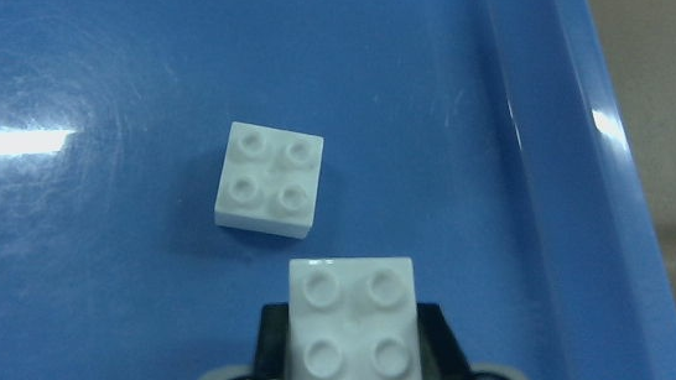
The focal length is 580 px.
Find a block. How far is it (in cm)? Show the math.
Position in the image: (353, 324)
Endpoints: (289, 326), (416, 324)
Span in pixels = sqrt((416 - 289)^2 + (326 - 324)^2) = 127 px
Real span: about 3.1 cm
Distance from the camera = focal length * real span / span in pixels = 580 * 3.1 / 127 = 14.2 cm
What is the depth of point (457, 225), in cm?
21.3
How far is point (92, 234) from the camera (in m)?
0.20
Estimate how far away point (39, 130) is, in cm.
20.8
